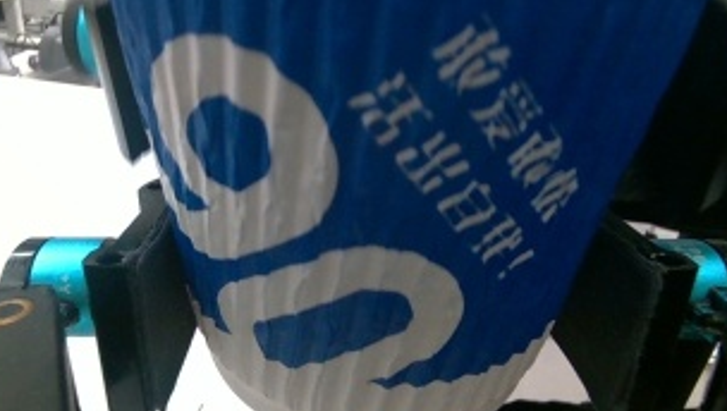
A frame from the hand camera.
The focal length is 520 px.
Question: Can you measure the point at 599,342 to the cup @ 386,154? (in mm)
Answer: 57

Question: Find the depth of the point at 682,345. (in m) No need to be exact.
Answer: 0.08

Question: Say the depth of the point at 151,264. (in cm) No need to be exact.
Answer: 7

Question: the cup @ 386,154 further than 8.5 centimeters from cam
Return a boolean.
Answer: false

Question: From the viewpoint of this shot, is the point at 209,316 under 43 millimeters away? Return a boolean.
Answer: false

